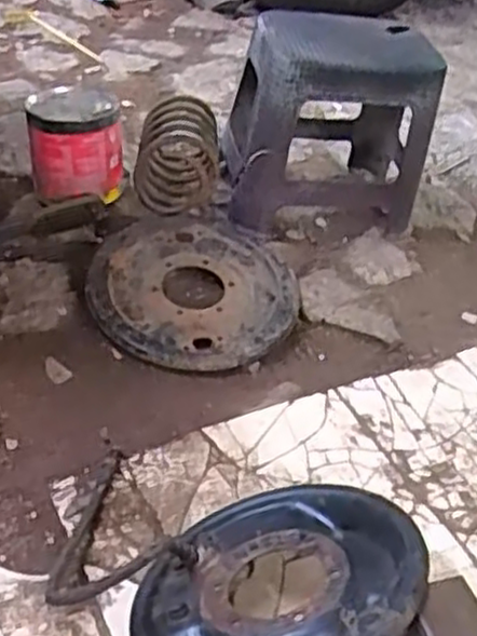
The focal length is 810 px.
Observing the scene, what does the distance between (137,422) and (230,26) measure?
1.364 m

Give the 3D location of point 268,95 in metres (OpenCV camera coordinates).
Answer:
(0.044, -0.328, 1.186)

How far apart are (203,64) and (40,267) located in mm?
863

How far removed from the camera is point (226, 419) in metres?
1.026

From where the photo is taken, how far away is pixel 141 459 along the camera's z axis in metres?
0.961

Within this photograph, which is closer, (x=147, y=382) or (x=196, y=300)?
(x=147, y=382)

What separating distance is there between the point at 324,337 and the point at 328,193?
273 mm

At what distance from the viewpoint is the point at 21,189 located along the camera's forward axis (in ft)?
4.450

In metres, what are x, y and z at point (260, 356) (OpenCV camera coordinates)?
(0.030, 0.052, 1.101)

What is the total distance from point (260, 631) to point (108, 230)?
75.7 cm

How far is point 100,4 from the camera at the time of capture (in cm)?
201.0

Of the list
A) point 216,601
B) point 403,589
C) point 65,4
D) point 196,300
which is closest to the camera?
point 403,589

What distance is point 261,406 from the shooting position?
1.049 meters

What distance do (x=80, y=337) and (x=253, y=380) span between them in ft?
0.797

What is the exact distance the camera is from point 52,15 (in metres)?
2.011

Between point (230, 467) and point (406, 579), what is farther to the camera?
point (230, 467)

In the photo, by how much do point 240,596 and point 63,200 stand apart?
2.312 feet

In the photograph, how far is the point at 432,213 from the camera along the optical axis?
149.8 centimetres

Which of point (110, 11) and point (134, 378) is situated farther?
point (110, 11)

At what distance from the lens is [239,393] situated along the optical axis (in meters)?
1.058

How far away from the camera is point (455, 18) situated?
91.64 inches

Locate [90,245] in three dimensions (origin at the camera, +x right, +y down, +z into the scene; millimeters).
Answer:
(-235, -115, 1265)

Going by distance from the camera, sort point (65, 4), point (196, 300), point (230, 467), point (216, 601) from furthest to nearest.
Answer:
point (65, 4), point (196, 300), point (230, 467), point (216, 601)
